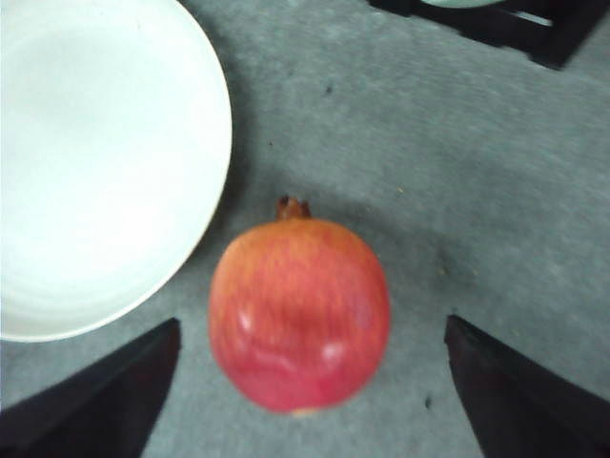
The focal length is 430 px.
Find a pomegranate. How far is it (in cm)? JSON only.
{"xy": [299, 310], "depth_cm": 15.0}
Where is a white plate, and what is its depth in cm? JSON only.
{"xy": [117, 110], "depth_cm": 24.8}
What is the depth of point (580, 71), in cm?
21.9
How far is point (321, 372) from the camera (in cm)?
15.0
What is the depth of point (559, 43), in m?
0.206
